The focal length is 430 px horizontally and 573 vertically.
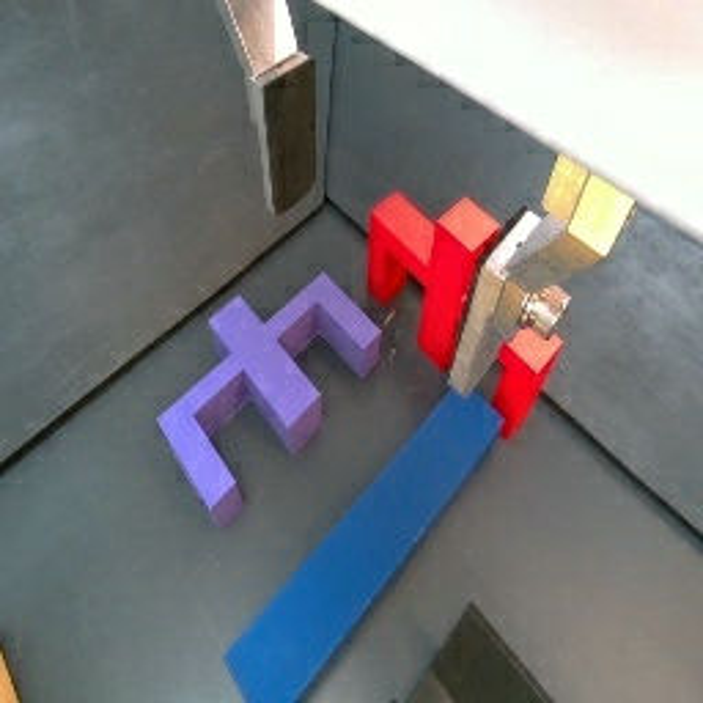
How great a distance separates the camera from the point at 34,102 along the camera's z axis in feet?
1.005

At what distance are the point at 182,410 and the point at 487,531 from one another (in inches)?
8.60

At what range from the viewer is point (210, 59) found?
0.367 m

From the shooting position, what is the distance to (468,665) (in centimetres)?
23.4

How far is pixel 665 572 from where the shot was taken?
279mm

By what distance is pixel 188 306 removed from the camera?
1.212 ft

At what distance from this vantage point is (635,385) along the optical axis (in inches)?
11.92

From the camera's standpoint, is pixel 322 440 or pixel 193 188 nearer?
pixel 322 440

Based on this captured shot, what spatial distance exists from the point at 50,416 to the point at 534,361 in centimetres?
34.6

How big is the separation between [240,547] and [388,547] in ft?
0.336

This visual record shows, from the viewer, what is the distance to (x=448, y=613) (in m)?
0.267

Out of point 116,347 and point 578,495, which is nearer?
point 578,495

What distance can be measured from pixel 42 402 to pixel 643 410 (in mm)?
436

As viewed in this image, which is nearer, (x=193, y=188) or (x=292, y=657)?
(x=292, y=657)

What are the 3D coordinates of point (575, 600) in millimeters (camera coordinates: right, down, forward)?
(148, 117, 271)

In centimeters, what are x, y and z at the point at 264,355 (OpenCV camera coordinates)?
(-5.8, 0.1, 32.1)

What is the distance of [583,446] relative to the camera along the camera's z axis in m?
0.321

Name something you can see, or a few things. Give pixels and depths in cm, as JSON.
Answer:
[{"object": "red block", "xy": [432, 256], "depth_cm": 30.1}, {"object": "purple block", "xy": [270, 388], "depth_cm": 30.8}]
